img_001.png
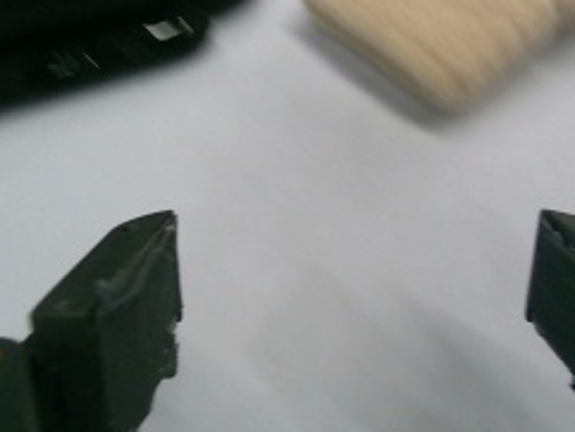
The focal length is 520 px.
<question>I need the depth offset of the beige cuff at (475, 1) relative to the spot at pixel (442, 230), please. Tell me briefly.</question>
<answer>0.022 m more distance.</answer>
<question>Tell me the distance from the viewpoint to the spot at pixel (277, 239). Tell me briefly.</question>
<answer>0.145 m from the camera.</answer>
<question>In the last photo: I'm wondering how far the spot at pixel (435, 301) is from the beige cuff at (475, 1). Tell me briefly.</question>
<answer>Around 0.101 m.</answer>
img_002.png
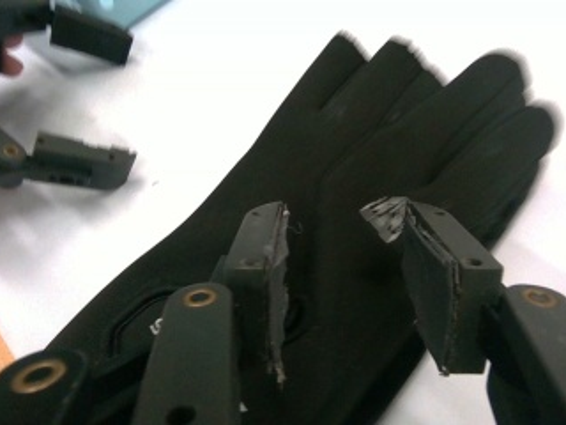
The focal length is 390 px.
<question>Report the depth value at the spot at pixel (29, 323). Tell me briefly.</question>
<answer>Depth: 0.174 m.</answer>
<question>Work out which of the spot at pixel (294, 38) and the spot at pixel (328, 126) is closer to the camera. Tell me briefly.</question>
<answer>The spot at pixel (328, 126), it seems.</answer>
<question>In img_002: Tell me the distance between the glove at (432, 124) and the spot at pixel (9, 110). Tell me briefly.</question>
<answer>Best guess: 0.242 m.</answer>
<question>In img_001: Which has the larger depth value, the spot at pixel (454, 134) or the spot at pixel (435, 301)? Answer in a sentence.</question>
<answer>The spot at pixel (454, 134) is the farther one.</answer>
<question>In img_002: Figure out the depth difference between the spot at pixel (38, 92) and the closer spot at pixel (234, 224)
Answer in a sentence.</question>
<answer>The spot at pixel (38, 92) is farther by 0.075 m.</answer>
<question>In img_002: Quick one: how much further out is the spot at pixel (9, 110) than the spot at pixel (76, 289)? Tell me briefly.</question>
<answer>By about 0.064 m.</answer>
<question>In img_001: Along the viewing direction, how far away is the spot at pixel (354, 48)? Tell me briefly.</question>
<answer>Depth: 0.176 m.</answer>
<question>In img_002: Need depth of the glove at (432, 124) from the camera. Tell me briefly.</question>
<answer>Roughly 0.164 m from the viewpoint.</answer>
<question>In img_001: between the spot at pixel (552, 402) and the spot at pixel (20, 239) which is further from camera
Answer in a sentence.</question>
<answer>The spot at pixel (20, 239), it's more distant.</answer>
